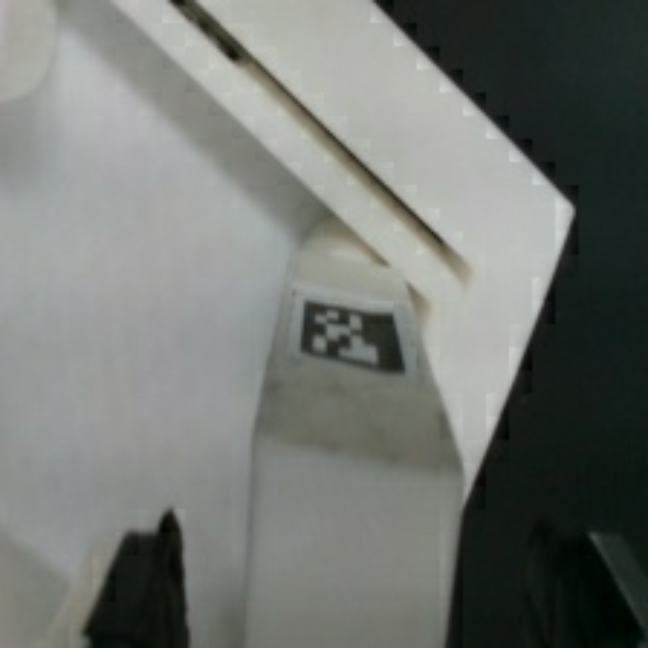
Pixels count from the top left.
**Is the leg located at 354,435 further back in the scene than pixel 542,406?**
No

**how far is the leg located at 354,435 from pixel 629,527 in real life
I need it in mm.**
I get 152 mm.

**Depth check: is pixel 363,472 in front of pixel 157,212 from the camera's point of view?**
Yes

**Pixel 293,232 is how far from pixel 363,472? I need it in mm.**
Somewhere around 91 mm.

**In this image, which is closer: pixel 493,244 or pixel 629,527?**
Pixel 493,244 is closer to the camera.

**distance pixel 542,406 and pixel 39,166
I need it in mm.**
Straight line: 173 mm.

